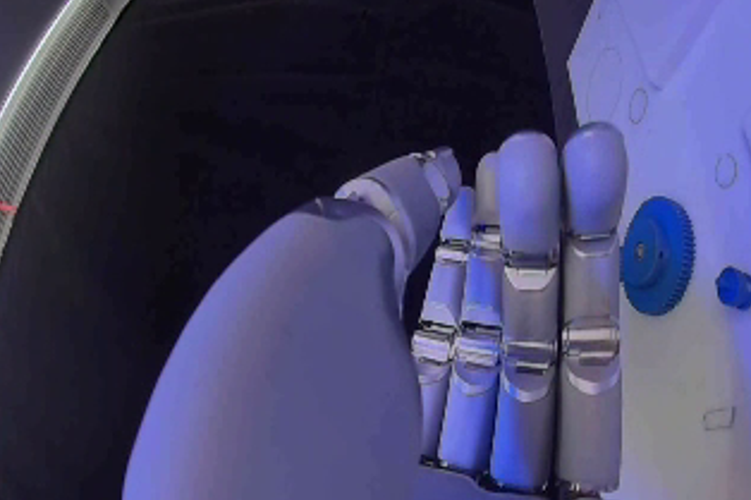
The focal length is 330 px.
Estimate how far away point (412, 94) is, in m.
0.734
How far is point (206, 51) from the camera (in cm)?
80.2
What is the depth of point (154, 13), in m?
0.858
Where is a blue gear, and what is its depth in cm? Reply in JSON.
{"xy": [658, 238], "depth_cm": 14.8}
